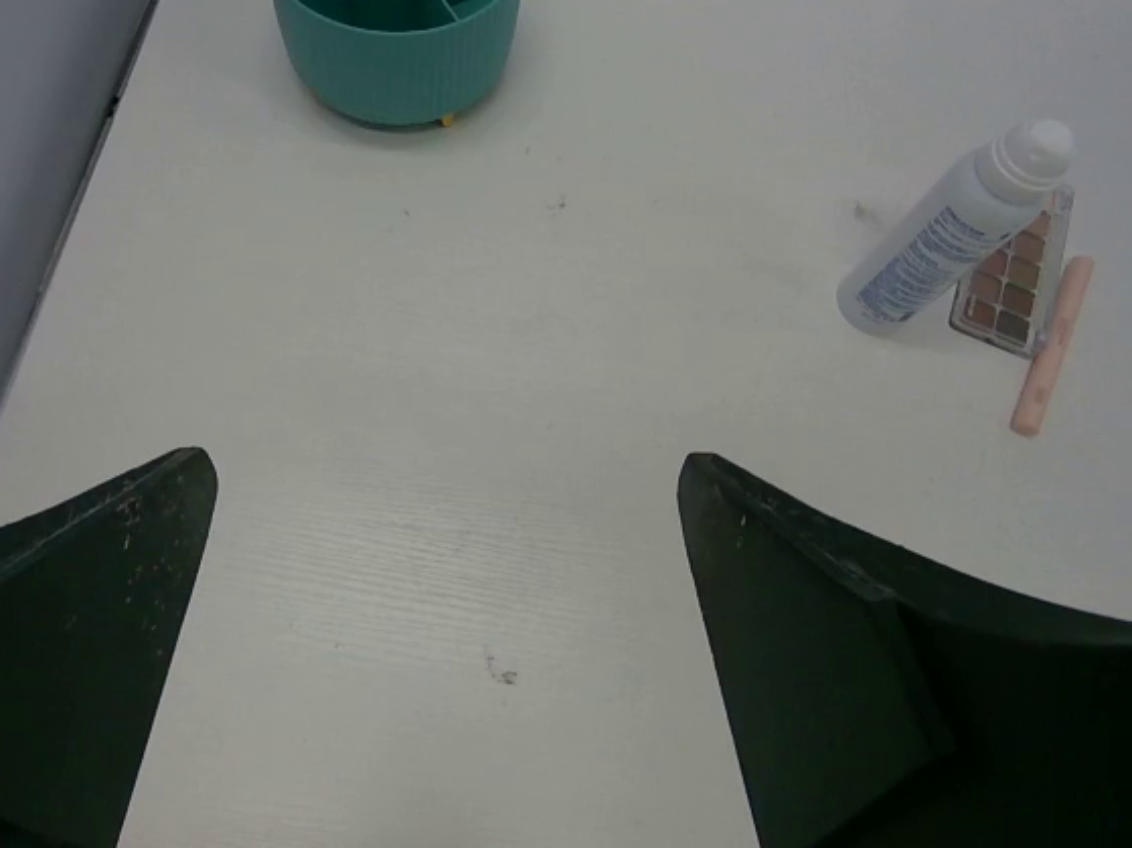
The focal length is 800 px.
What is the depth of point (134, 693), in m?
0.12
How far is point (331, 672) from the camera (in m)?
0.38
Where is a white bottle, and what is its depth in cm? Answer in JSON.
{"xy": [995, 191], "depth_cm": 34.3}
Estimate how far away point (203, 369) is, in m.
0.44
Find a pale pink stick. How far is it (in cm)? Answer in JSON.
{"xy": [1025, 421], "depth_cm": 43.7}
